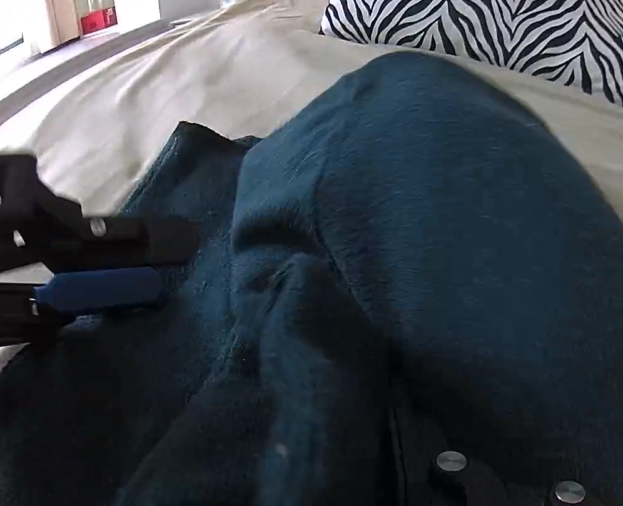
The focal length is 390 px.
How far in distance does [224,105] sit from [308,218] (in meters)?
0.216

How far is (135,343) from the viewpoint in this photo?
137 mm

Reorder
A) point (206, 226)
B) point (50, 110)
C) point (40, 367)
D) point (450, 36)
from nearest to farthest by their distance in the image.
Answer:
point (40, 367) → point (206, 226) → point (50, 110) → point (450, 36)

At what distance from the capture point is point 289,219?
14.0cm

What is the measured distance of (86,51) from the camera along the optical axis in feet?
3.895

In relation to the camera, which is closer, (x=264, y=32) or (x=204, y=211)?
(x=204, y=211)

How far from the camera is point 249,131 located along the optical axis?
261mm

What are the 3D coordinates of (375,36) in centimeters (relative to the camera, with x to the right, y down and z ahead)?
(8.9, -34.3, 53.6)

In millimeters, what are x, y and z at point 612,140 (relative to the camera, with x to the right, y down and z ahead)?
(277, -117, 274)

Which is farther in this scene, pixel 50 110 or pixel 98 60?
pixel 98 60

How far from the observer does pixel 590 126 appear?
0.965 ft

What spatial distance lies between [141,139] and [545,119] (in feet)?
1.115

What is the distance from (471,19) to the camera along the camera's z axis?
1.609 ft

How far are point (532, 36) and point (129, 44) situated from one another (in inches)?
62.45

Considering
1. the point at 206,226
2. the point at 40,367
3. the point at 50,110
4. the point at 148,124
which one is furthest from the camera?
the point at 50,110

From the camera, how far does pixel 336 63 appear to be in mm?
386

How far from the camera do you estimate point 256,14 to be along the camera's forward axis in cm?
71.4

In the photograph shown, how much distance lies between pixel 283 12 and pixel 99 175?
2.164ft

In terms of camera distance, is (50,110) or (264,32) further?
(264,32)

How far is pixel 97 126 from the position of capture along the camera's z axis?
300 mm

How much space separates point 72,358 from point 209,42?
1.766 feet

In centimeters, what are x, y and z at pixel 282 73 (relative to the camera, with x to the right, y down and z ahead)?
(-3.3, -18.2, 36.3)

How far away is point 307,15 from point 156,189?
0.656 m
